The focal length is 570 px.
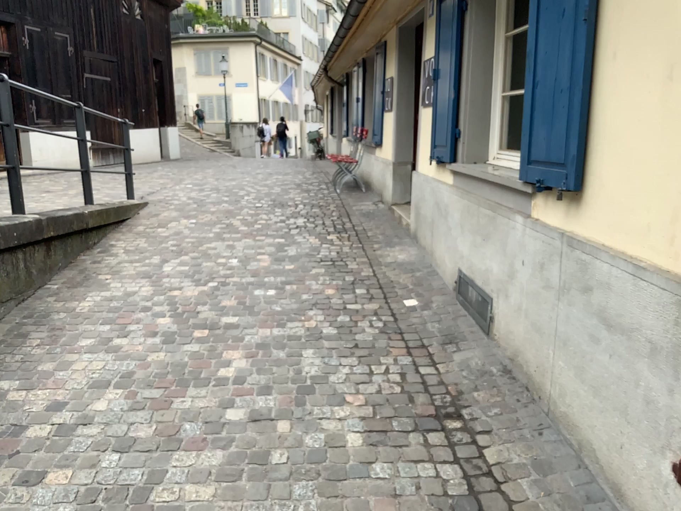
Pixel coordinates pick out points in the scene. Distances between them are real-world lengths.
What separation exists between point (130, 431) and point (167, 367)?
59cm

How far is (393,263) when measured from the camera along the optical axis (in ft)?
16.0

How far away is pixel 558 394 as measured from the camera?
2393 millimetres

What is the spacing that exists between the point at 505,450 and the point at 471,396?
0.42 meters

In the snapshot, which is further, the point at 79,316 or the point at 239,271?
the point at 239,271

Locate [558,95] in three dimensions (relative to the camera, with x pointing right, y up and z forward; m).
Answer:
(0.90, 0.64, 2.29)

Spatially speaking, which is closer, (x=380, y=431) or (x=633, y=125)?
(x=633, y=125)

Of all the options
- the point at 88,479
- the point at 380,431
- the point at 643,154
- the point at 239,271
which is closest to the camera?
the point at 643,154

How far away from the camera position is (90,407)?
2.65 m

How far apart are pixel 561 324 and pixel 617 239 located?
514 millimetres

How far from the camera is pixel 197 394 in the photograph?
9.14ft

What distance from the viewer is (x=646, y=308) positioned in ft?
5.80

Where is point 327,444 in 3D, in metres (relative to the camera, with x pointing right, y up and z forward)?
(-0.03, -0.80, 2.40)

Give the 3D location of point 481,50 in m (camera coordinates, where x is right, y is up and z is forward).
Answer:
(0.99, 1.38, 3.83)

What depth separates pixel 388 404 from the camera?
2703 mm

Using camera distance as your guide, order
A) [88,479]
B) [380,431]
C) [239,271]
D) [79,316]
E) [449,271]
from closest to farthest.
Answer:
1. [88,479]
2. [380,431]
3. [79,316]
4. [449,271]
5. [239,271]

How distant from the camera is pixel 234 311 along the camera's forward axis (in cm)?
381

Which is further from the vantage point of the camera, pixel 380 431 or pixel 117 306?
pixel 117 306

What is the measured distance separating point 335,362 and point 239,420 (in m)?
0.72

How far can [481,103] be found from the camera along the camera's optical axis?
3.90 m

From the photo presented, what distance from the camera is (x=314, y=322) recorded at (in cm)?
365

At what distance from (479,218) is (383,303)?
958 millimetres

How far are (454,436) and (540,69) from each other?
1624mm
